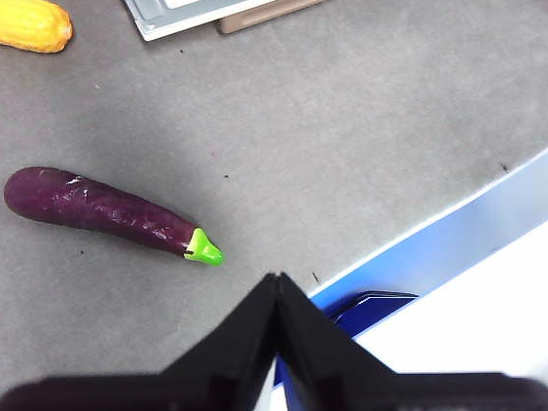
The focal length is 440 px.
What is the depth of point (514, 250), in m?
0.411
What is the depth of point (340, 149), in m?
0.410
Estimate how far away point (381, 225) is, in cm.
39.0
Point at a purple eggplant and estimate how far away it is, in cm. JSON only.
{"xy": [108, 213], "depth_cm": 32.1}
